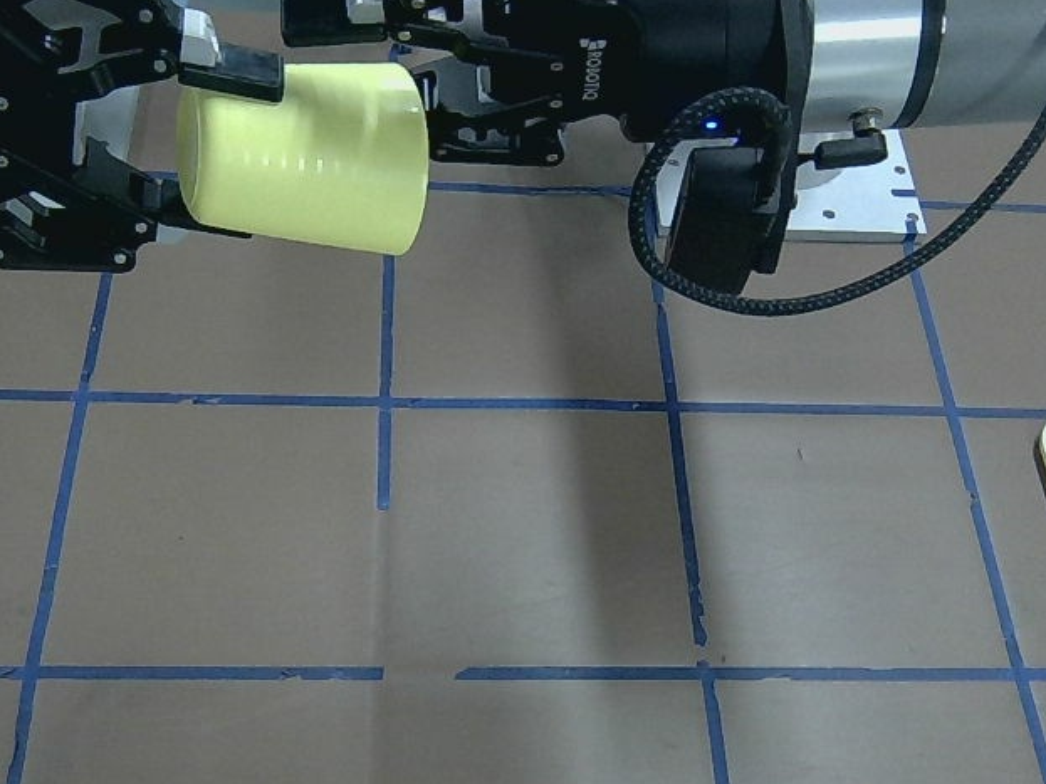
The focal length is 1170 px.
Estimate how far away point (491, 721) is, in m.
0.84
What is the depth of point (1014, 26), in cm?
40.4
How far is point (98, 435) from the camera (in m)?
0.94
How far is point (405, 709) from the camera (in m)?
0.84
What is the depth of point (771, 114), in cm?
44.5
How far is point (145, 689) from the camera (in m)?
0.84
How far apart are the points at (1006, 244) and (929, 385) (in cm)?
19.5
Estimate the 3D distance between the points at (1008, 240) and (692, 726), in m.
0.59
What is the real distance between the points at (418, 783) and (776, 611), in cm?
30.4
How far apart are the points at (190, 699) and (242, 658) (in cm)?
4.7
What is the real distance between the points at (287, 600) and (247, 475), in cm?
11.6
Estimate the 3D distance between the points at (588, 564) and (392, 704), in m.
0.19
